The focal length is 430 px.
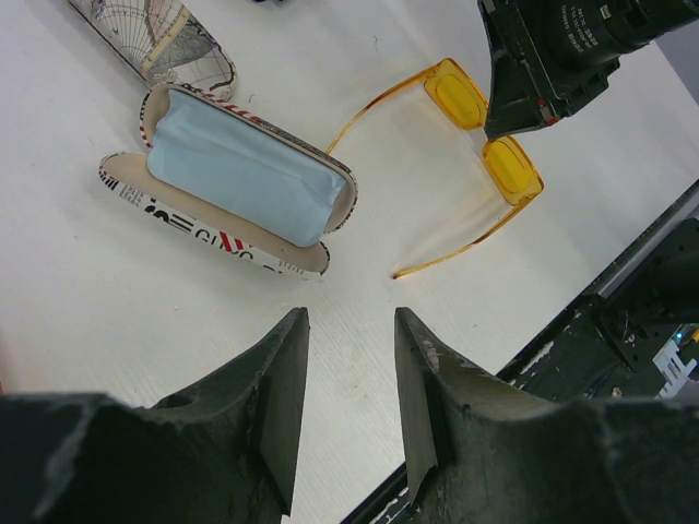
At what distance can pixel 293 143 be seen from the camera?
293mm

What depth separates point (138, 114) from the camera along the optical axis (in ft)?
1.027

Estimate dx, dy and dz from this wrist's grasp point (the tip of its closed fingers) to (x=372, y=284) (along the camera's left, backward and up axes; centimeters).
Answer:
(-1.6, -19.5, 0.1)

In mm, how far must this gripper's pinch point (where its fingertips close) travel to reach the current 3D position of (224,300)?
181

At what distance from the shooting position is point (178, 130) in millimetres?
292

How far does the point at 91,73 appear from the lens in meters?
0.308

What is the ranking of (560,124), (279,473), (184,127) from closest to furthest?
(279,473), (184,127), (560,124)

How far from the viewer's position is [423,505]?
0.288 ft

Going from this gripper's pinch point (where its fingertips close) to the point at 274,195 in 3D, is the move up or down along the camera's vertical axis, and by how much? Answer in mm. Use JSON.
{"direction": "up", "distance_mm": 67}

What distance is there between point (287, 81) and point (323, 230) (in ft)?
0.446

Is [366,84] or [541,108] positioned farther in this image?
[366,84]

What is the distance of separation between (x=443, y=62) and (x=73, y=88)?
0.952 ft

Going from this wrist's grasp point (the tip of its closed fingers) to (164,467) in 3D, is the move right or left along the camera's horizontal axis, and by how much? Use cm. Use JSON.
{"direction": "left", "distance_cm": 1.7}

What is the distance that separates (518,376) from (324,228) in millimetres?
211

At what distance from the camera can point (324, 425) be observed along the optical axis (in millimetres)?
309

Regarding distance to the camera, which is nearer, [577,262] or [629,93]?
[577,262]

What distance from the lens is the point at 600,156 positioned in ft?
1.505

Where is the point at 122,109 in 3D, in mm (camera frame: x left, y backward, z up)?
(172, -310, 111)

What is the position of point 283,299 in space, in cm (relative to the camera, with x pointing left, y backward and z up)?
(5.4, -31.9, -2.9)

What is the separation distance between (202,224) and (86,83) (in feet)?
0.500

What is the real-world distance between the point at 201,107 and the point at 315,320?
169 mm

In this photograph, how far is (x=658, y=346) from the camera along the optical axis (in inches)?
16.55

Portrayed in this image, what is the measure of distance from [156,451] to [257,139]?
10.80 inches

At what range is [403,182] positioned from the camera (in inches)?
14.67

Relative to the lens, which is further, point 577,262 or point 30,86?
point 577,262

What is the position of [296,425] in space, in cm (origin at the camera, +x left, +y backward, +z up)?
(1.6, -11.5, -4.5)

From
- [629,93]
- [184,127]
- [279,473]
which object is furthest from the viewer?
[629,93]
